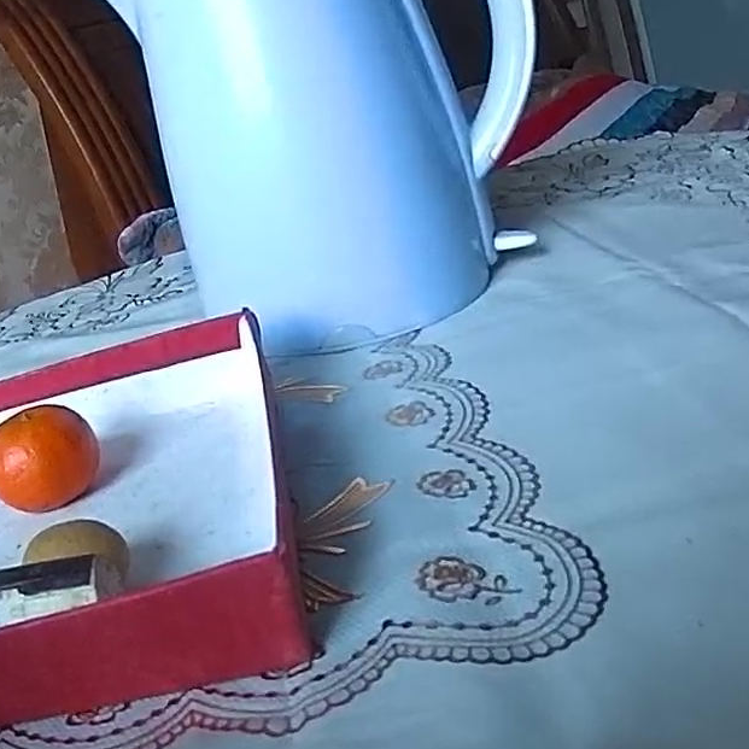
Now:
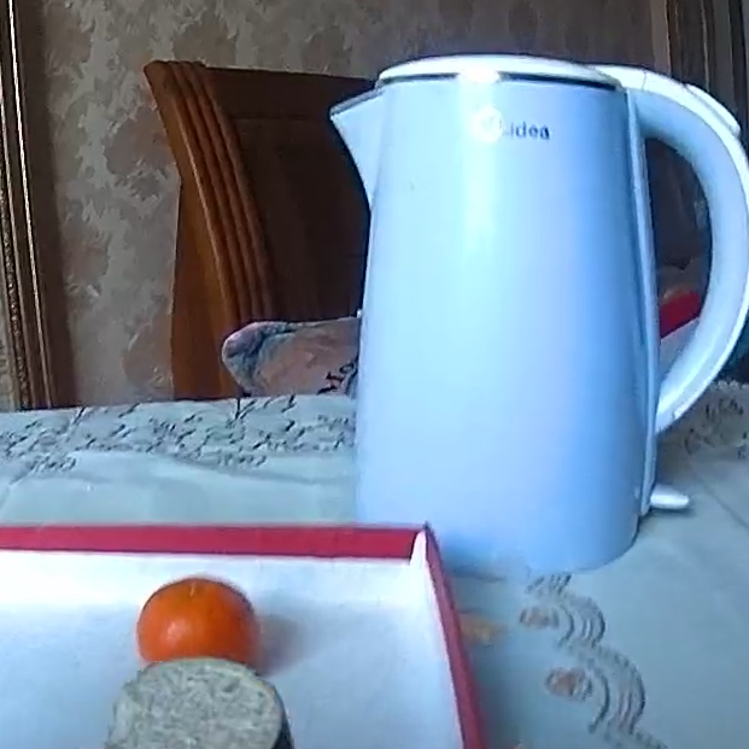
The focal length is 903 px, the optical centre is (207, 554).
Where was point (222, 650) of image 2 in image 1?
[61, 470]
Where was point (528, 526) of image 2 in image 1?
[366, 294]
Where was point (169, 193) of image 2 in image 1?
[31, 117]
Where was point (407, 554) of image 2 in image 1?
[236, 341]
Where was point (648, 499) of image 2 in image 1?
[492, 245]
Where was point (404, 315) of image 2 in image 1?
[191, 132]
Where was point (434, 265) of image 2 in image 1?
[203, 77]
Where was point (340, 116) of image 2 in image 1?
out of view
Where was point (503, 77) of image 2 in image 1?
out of view
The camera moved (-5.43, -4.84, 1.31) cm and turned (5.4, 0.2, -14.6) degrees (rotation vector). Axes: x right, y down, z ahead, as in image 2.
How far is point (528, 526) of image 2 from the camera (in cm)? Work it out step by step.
Same point in image 1: (366, 294)
Lens distortion: too large to triangulate
Depth by eye ≈ 39.6 cm
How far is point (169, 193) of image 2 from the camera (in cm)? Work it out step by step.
Same point in image 1: (31, 117)
Lens distortion: too large to triangulate
Depth by eye ≈ 130.6 cm
